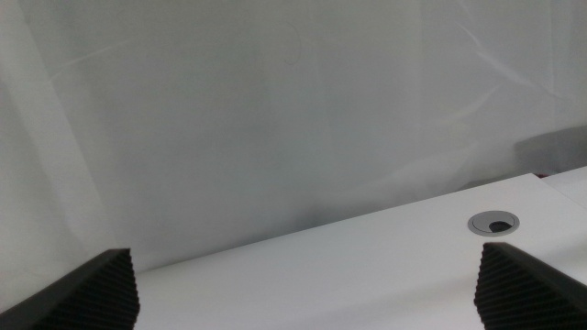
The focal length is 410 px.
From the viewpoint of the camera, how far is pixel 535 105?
62.4 centimetres

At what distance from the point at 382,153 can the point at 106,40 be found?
0.403 m

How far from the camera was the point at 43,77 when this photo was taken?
0.526 metres

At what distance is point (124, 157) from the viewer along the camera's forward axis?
570mm

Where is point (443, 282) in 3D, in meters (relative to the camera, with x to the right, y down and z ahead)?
(0.162, 0.120, 0.431)

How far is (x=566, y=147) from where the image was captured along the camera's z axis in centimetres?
65.1

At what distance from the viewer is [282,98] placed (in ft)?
1.865

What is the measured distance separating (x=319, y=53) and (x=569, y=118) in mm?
405

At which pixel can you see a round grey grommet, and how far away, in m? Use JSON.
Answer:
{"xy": [493, 223], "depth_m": 0.503}

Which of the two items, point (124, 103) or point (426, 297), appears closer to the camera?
point (426, 297)

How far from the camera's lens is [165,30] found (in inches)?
20.66

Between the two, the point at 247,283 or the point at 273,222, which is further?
the point at 273,222

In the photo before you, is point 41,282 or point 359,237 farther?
point 41,282

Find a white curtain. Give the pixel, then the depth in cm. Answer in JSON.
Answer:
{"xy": [275, 109], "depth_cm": 57.2}

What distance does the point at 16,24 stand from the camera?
502mm

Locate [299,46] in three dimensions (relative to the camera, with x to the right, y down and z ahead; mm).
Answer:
(16, -160, 549)

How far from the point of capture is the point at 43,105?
536 millimetres

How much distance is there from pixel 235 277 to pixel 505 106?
46.3 cm

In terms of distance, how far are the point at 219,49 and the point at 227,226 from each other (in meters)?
0.257
